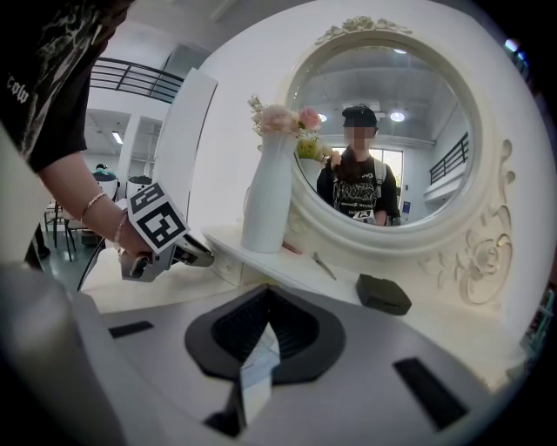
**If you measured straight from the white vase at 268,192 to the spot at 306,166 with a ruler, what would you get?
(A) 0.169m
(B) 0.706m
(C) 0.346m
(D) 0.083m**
(A) 0.169m

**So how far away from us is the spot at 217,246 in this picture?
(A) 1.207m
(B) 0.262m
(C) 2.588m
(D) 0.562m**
(B) 0.262m

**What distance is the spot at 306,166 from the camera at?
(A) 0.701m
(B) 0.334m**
(B) 0.334m

